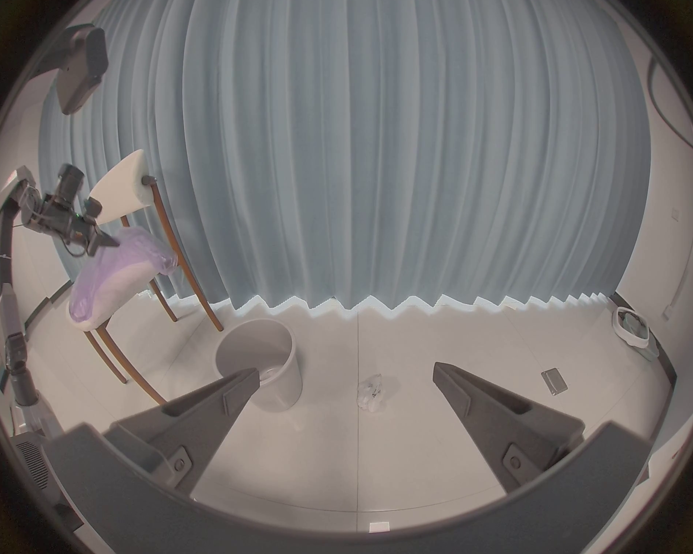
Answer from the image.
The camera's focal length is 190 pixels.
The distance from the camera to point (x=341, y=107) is four hundred forty-eight millimetres.
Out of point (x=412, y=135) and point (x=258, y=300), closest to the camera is point (x=412, y=135).
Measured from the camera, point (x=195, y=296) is nine hundred seventy millimetres away.
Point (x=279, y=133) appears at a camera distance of five hundred thirty-four millimetres.
